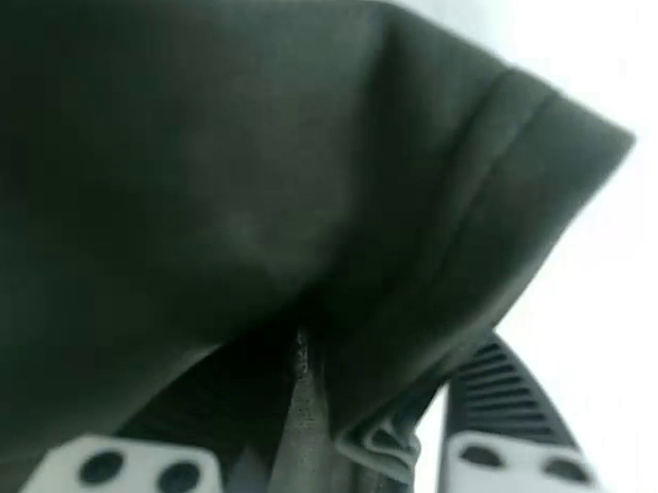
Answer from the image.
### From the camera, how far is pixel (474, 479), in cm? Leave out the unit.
7.0

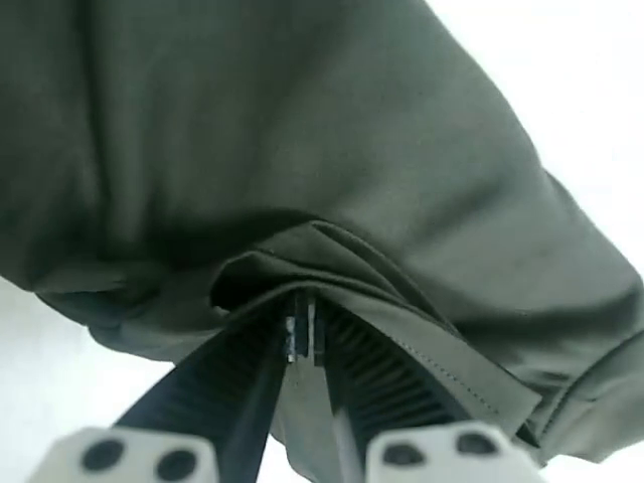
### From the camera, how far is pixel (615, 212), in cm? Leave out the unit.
14.7

